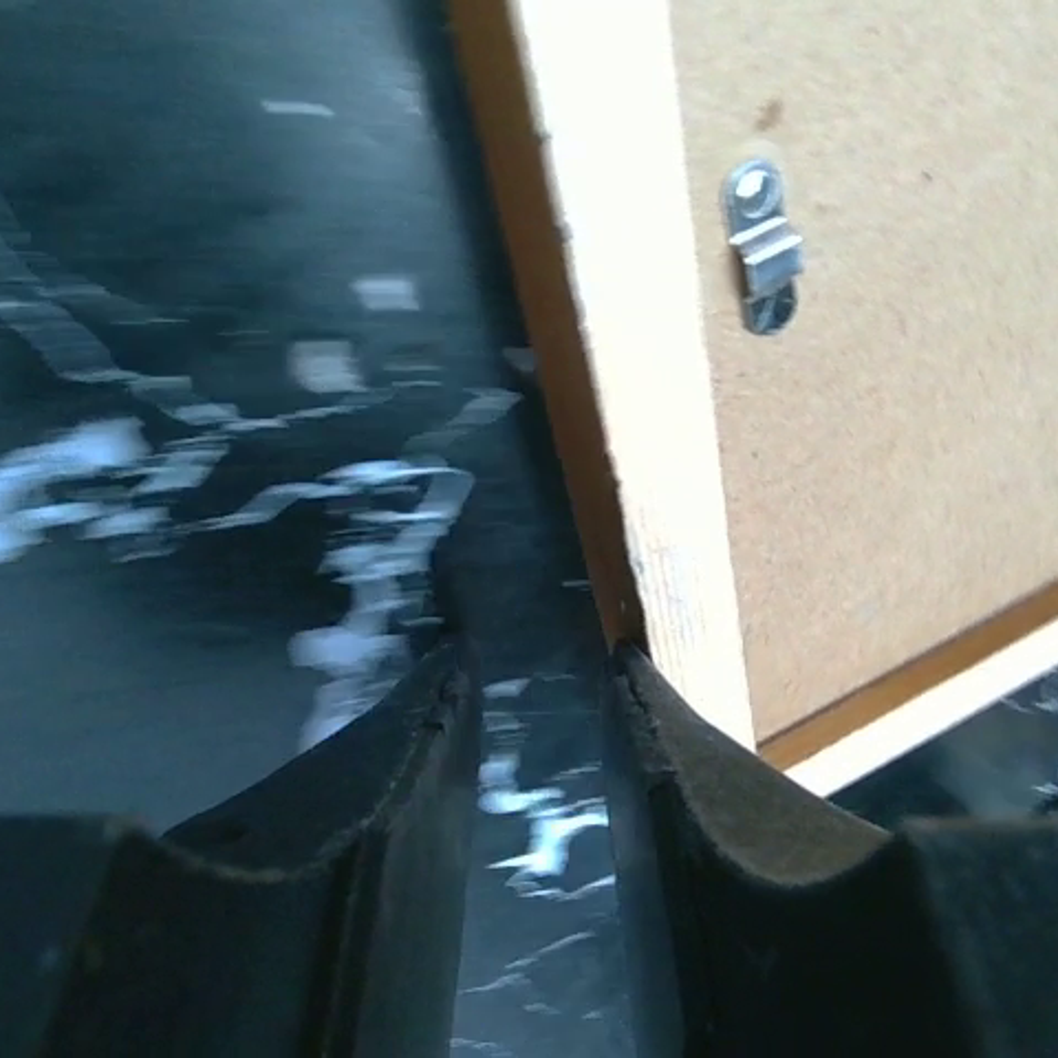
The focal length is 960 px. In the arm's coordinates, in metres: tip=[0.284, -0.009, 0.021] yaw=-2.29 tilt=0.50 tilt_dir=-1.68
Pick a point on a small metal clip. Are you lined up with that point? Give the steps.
Small metal clip: pixel (765, 243)
Where the gripper would land: (522, 632)
Error right in the image ≈ 0.034 m
Error up in the image ≈ 0.059 m
Image right, in the arm's axes = (cos(yaw), sin(yaw)) = (cos(-2.29), sin(-2.29)) = (-0.659, -0.752)
Image up, in the arm's axes = (-sin(yaw), cos(yaw)) = (0.752, -0.659)
Move = error right × image right + error up × image up = 0.034 × (-0.659, -0.752) + 0.059 × (0.752, -0.659) = (0.022, -0.064) m
New position = tip + move = (0.284, -0.009) + (0.022, -0.064) = (0.306, -0.073) m
Length of the move = √(0.022² + (-0.064)²) = 0.068 m
Lined up (within 0.02 m)? 0.068 ≥ 0.02, so no
